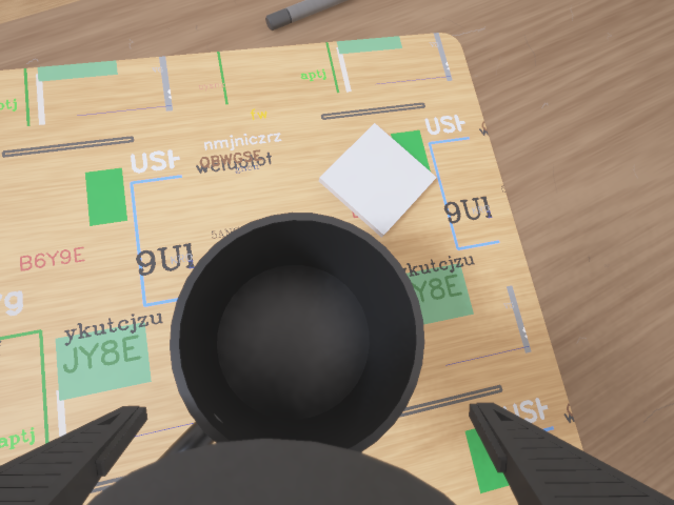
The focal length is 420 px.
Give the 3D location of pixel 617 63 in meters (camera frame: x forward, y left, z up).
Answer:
(0.303, -0.204, 0.137)

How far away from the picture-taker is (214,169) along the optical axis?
24.4cm

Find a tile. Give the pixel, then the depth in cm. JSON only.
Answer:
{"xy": [377, 179], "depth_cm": 24.9}

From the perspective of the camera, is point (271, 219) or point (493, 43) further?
point (493, 43)

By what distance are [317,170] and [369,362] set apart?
0.378 ft

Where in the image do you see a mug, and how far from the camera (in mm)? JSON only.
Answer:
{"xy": [296, 336], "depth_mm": 224}

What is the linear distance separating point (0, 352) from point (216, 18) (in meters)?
0.23

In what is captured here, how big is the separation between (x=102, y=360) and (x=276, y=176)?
0.14 meters

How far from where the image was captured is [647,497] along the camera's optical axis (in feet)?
0.28

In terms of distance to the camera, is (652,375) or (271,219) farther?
(652,375)

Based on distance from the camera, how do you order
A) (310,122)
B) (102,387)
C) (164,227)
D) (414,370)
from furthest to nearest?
(310,122) > (164,227) > (102,387) > (414,370)

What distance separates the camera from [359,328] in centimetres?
23.0

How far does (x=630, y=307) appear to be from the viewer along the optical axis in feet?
0.85

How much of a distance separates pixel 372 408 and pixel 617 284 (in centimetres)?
19.4

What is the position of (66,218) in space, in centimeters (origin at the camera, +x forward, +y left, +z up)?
(22.7, 14.7, 1.9)

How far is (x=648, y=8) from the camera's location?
1.048 feet

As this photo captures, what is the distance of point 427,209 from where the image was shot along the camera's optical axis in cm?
25.5

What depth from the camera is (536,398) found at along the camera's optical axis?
0.779ft

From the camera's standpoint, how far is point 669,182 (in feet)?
0.94
